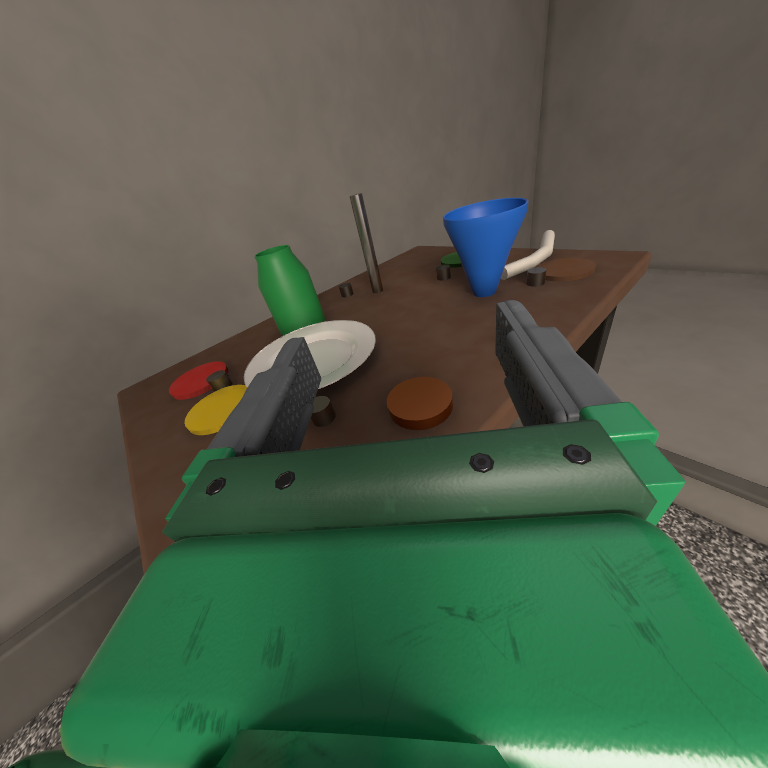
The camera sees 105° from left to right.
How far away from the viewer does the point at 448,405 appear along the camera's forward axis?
29.4 centimetres

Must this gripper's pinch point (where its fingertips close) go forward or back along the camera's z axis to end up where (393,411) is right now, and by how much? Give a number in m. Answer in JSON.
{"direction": "forward", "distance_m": 0.153}

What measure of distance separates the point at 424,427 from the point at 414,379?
6.8 cm

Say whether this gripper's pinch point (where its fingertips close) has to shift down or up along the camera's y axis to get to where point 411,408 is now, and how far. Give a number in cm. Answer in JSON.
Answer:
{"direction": "down", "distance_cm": 4.6}

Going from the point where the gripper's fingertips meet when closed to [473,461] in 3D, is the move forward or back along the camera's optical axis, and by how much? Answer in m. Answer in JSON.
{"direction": "back", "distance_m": 0.092}

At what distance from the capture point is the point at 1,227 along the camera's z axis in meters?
0.633

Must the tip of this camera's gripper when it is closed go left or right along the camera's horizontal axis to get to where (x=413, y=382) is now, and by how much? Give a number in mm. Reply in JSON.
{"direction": "right", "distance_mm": 25}

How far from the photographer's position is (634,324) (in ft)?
4.464

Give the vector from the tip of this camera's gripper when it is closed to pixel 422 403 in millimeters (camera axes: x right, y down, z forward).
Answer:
(32, 41, 153)

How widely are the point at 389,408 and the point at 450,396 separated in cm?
6.4

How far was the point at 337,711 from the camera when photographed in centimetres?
3.6

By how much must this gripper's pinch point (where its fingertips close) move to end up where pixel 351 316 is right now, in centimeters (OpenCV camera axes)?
(-7.0, -10.8, 40.6)

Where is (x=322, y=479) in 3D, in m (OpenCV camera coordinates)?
(-0.014, 0.021, 0.065)

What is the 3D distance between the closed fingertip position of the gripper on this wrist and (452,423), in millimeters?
165

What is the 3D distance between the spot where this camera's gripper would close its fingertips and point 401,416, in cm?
15.4

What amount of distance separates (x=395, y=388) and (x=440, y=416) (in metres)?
0.066

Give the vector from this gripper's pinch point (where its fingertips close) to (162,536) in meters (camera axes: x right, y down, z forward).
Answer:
(-0.205, 0.156, 0.110)

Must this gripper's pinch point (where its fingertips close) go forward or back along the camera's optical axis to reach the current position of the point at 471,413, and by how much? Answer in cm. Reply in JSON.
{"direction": "forward", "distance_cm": 14.6}

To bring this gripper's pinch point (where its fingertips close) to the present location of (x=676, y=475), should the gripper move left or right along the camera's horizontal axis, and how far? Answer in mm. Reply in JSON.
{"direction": "right", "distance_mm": 51}

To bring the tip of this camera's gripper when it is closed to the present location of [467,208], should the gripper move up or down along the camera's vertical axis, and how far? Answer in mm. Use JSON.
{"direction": "up", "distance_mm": 270}
